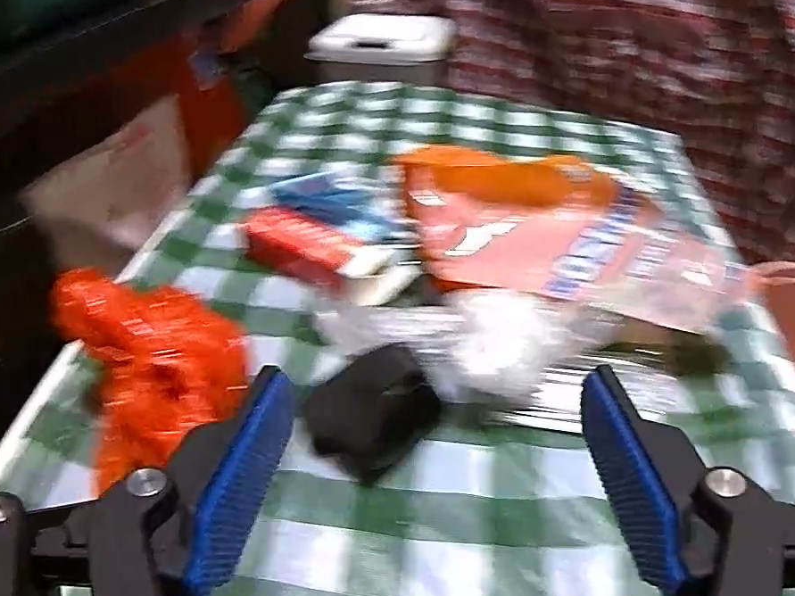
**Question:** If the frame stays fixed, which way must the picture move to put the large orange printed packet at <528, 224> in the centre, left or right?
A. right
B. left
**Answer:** B

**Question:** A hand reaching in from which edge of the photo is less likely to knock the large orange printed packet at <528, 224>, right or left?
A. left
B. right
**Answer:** A

